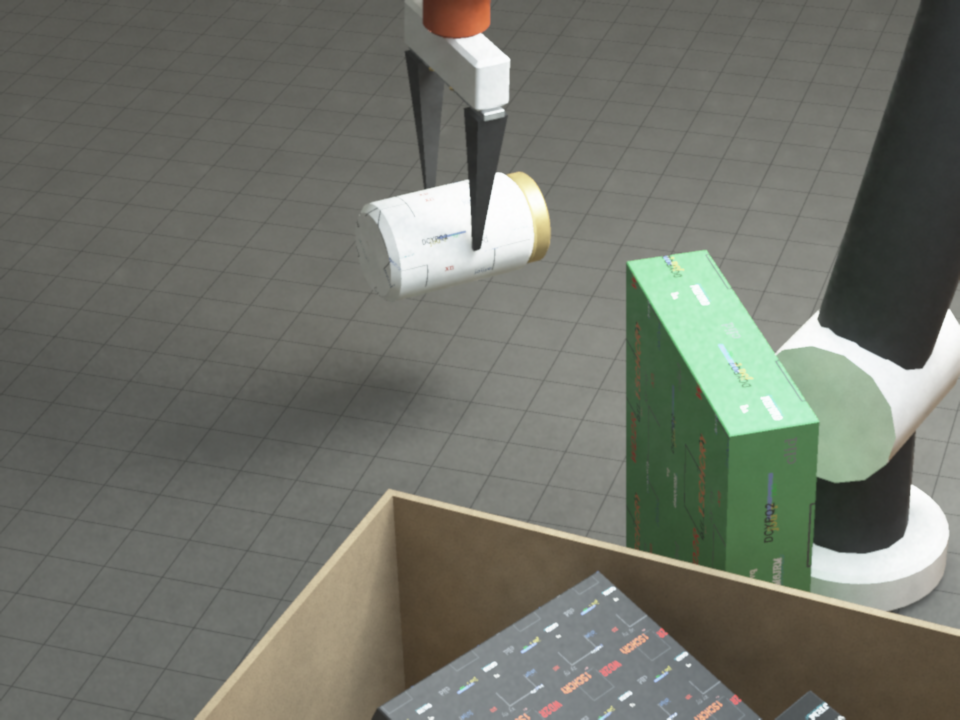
width of the jar	0.08 meters
the jar major axis length	0.15 meters
